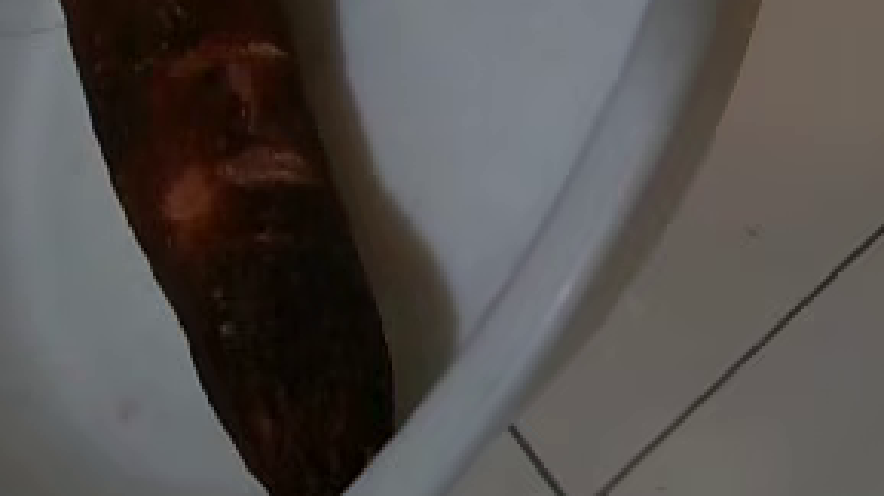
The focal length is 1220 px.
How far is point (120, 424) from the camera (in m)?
0.146
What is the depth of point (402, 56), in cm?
14.0
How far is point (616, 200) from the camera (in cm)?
7.1
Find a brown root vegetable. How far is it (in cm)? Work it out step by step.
Location: (194, 136)
Edges: (84, 83), (285, 17)
Size in pixels = √((285 − 84)² + (83 − 17)²) = 212 px
Physical size ≈ 2.3 cm
Depth = focal length × physical size / size in pixels = 1220 × 2.3 / 212 = 13.2 cm
